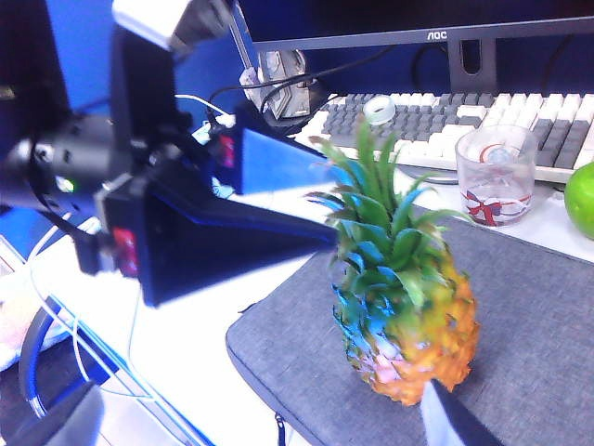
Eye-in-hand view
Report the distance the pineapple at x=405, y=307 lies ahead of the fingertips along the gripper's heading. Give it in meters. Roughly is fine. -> 0.14 meters in the pointing direction.
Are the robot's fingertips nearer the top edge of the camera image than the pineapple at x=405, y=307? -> No.
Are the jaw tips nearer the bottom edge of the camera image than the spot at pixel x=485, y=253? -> Yes.
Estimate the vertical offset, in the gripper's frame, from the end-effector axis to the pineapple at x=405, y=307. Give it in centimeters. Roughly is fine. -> The gripper should go 10 centimeters down.
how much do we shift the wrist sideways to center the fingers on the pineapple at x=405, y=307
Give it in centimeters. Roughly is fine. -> I'd say 7 centimeters right.
